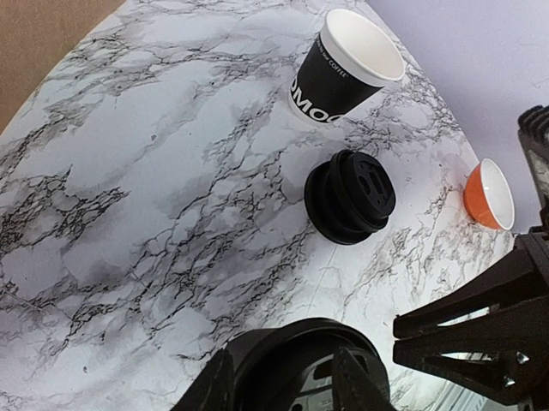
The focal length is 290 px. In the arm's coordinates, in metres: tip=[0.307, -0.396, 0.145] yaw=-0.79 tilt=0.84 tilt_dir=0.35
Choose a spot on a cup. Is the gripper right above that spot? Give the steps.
Cup: at (353, 59)
Where the gripper would land: (258, 351)
Error right in the picture ≈ 0.077 m
Error up in the picture ≈ 0.198 m
Picture right, in the arm's axes = (cos(yaw), sin(yaw)) = (cos(-0.79), sin(-0.79)) = (0.704, -0.710)
Picture up, in the arm's axes = (-sin(yaw), cos(yaw)) = (0.710, 0.704)
Move = error right * picture right + error up * picture up = 0.077 * (0.704, -0.710) + 0.198 * (0.710, 0.704) = (0.195, 0.085) m
Target = tip + move = (0.307, -0.396) + (0.195, 0.085) = (0.502, -0.311) m
Length of the move = sqrt(0.195^2 + 0.085^2) = 0.213 m
Lined up (within 0.02 m)? 0.213 >= 0.02, so no
